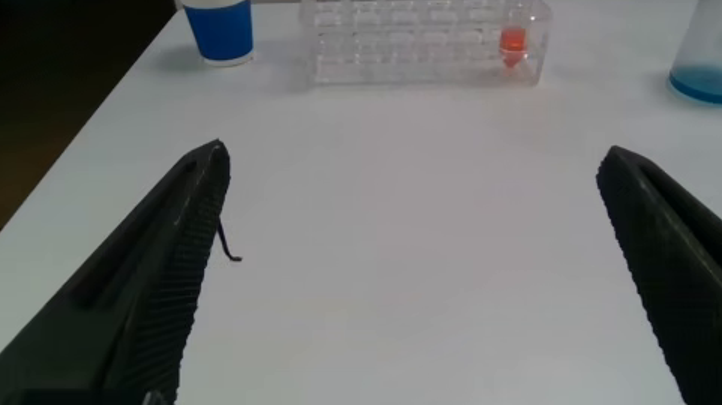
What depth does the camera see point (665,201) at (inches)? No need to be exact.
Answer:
4 inches
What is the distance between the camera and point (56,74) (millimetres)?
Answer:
2107 millimetres
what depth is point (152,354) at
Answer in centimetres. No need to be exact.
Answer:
8 centimetres
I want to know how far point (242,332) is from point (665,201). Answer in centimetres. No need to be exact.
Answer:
24 centimetres
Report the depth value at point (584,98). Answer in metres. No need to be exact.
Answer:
0.46 metres
